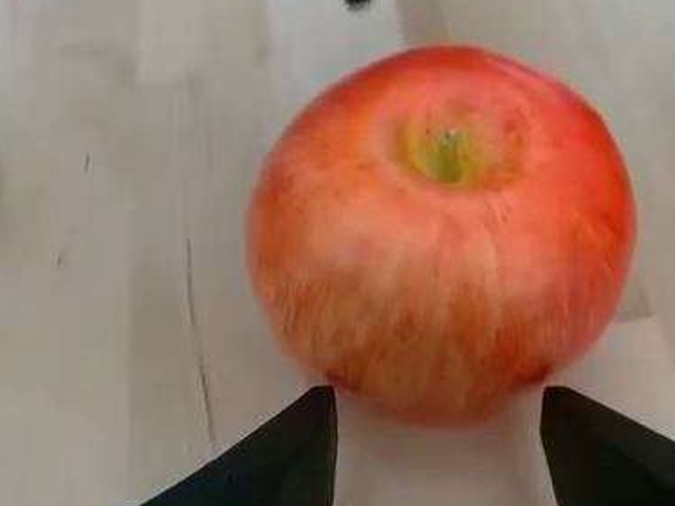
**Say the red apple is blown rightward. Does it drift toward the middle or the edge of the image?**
the edge

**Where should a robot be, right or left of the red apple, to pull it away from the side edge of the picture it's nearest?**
left

